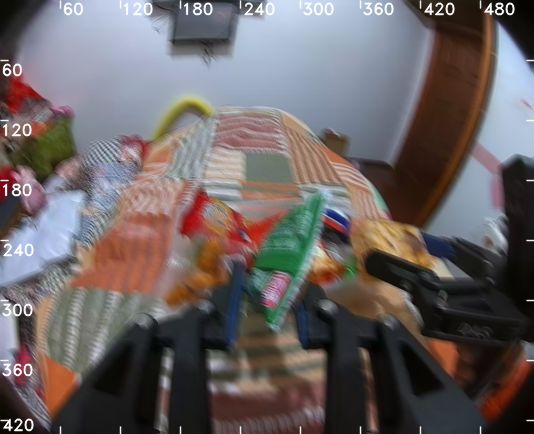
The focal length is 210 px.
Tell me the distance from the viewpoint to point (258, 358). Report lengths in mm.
171 mm

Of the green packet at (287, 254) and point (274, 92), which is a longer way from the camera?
point (274, 92)

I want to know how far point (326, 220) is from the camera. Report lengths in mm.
239 mm

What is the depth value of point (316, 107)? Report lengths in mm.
1468 mm

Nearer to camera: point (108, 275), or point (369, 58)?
point (108, 275)

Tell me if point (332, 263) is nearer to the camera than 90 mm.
nope

